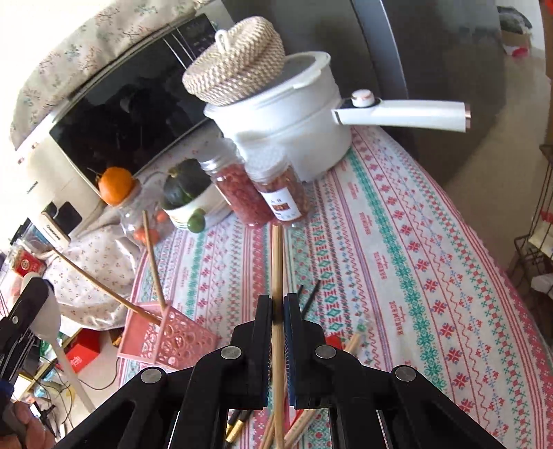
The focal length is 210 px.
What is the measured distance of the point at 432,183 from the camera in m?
0.333

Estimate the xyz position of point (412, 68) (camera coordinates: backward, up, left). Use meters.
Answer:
(-0.378, 0.328, -0.270)

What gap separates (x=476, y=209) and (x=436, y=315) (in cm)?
55.4

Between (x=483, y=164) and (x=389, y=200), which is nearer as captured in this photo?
(x=389, y=200)

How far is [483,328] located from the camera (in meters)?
0.183

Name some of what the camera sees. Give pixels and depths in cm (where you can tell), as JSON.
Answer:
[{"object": "pink basket", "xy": [166, 333], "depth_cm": 24.5}, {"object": "single wooden chopstick", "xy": [277, 263]}, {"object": "white pot", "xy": [294, 128], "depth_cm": 35.8}]

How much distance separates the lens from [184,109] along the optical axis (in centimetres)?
53.3

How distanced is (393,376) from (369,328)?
21.1 centimetres

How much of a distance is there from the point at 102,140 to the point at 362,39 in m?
0.608

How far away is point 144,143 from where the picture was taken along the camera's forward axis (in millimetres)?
524

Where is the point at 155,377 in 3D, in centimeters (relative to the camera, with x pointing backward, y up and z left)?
(-6.1, -4.4, 3.7)

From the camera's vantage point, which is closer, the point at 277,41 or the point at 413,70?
the point at 277,41

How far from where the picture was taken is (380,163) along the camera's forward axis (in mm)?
405

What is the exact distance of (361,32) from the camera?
1.214 feet

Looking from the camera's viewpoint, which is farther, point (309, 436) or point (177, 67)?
point (177, 67)

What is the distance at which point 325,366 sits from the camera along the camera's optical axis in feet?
0.227

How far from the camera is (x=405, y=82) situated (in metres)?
0.389

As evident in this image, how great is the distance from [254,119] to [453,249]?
324 millimetres
